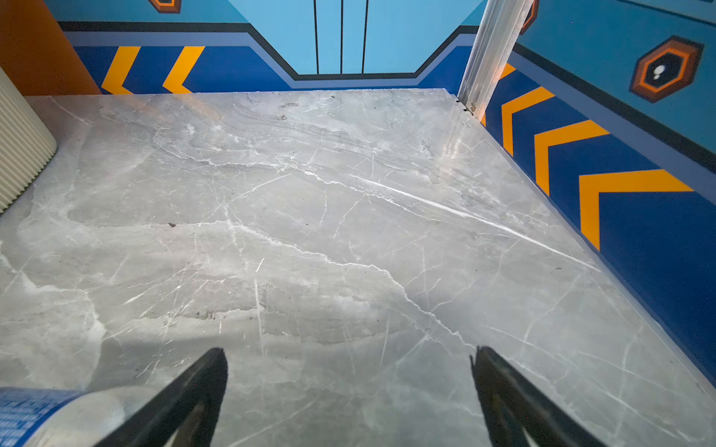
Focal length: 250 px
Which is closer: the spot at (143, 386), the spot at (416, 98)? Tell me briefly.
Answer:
the spot at (143, 386)
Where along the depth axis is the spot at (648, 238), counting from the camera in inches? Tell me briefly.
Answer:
The depth is 9.2 inches.
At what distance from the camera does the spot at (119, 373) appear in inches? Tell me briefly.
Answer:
Around 5.8 inches.
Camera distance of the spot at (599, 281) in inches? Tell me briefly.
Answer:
Approximately 7.9 inches.
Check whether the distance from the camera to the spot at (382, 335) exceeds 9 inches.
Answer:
no
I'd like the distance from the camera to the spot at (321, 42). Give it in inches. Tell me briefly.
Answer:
Close to 14.7 inches.
